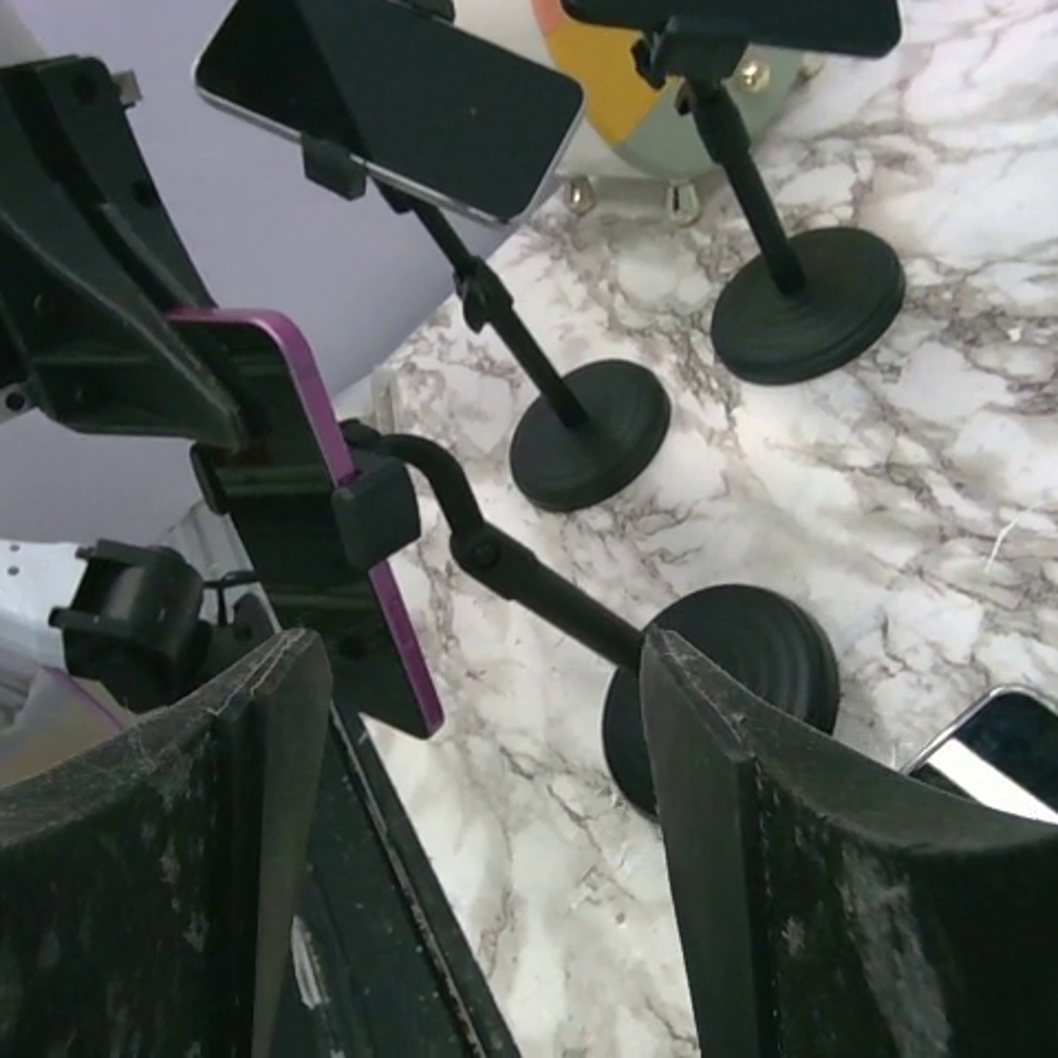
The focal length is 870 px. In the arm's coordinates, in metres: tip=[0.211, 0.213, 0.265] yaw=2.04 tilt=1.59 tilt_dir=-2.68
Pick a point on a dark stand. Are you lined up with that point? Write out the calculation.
Dark stand: at (759, 638)
Where the gripper would land if lowered straight down: (881, 981)
Error right in the picture ≈ -0.007 m
Error up in the picture ≈ 0.132 m
Picture right, in the arm's axes = (cos(yaw), sin(yaw)) = (cos(2.04), sin(2.04)) = (-0.452, 0.892)
Picture up, in the arm's axes = (-sin(yaw), cos(yaw)) = (-0.892, -0.452)
Move = error right × picture right + error up × picture up = -0.007 × (-0.452, 0.892) + 0.132 × (-0.892, -0.452) = (-0.115, -0.066) m
Target = tip + move = (0.211, 0.213) + (-0.115, -0.066) = (0.096, 0.147) m
Length of the move = √((-0.115)² + (-0.066)²) = 0.133 m
Lined up (within 0.02 m)? 0.133 ≥ 0.02, so no
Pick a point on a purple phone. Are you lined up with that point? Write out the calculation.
Purple phone: at (318, 594)
Where the gripper would land if lowered straight down: (881, 981)
Error right in the picture ≈ -0.091 m
Error up in the picture ≈ 0.077 m
Picture right, in the arm's axes = (cos(yaw), sin(yaw)) = (cos(2.04), sin(2.04)) = (-0.452, 0.892)
Picture up, in the arm's axes = (-sin(yaw), cos(yaw)) = (-0.892, -0.452)
Move = error right × picture right + error up × picture up = -0.091 × (-0.452, 0.892) + 0.077 × (-0.892, -0.452) = (-0.028, -0.116) m
Target = tip + move = (0.211, 0.213) + (-0.028, -0.116) = (0.183, 0.097) m
Length of the move = √((-0.028)² + (-0.116)²) = 0.119 m
Lined up (within 0.02 m)? 0.119 ≥ 0.02, so no
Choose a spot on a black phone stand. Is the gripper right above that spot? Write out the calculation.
Black phone stand: at (818, 298)
Where the gripper would land if lowered straight down: (881, 981)
Error right in the picture ≈ 0.068 m, after correcting for the viewing angle (in raw pixels, the point is left of the landing spot)
Error up in the picture ≈ 0.335 m
Picture right, in the arm's axes = (cos(yaw), sin(yaw)) = (cos(2.04), sin(2.04)) = (-0.452, 0.892)
Picture up, in the arm's axes = (-sin(yaw), cos(yaw)) = (-0.892, -0.452)
Move = error right × picture right + error up × picture up = 0.068 × (-0.452, 0.892) + 0.335 × (-0.892, -0.452) = (-0.330, -0.091) m
Target = tip + move = (0.211, 0.213) + (-0.330, -0.091) = (-0.119, 0.122) m
Length of the move = √((-0.330)² + (-0.091)²) = 0.342 m
Lined up (within 0.02 m)? 0.342 ≥ 0.02, so no
